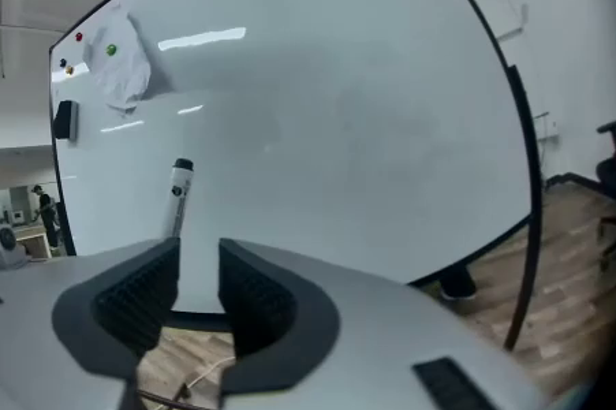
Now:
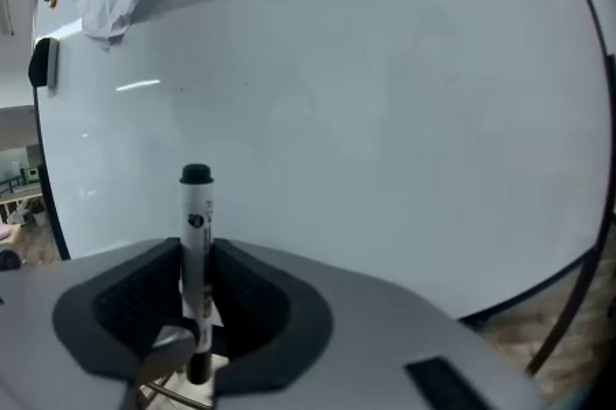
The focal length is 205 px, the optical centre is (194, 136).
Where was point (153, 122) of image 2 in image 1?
[159, 166]
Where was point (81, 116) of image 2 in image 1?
[101, 162]
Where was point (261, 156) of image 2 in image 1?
[228, 183]
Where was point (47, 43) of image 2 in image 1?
[69, 104]
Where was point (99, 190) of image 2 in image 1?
[116, 217]
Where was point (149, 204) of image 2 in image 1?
[158, 222]
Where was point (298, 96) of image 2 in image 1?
[245, 147]
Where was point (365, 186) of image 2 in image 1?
[289, 195]
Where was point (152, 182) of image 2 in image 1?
[159, 206]
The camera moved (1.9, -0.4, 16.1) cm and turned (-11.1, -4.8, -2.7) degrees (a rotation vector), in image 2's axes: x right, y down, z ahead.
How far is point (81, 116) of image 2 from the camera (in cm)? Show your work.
Same point in image 1: (101, 162)
Lens distortion: too large to triangulate
Depth ≈ 36.8 cm
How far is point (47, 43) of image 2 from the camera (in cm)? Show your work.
Same point in image 1: (69, 104)
Lens distortion: too large to triangulate
Depth ≈ 38.3 cm
